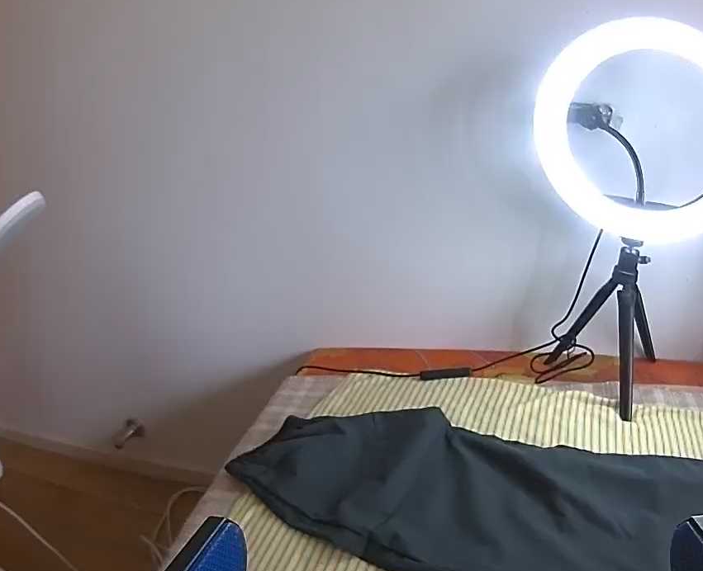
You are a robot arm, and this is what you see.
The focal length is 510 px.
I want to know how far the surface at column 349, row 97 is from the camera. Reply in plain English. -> Looks like 64 cm.
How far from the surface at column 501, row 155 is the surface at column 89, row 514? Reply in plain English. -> Just about 106 cm.
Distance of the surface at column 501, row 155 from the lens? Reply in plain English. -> The depth is 61 cm.
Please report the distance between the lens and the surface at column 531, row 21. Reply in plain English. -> 54 cm, roughly.
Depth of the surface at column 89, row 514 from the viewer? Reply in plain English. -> It's about 93 cm away.
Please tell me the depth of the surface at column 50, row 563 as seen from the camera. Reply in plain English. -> Estimated at 80 cm.
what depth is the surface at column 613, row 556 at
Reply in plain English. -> Around 32 cm.
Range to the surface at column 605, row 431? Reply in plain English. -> Around 48 cm.
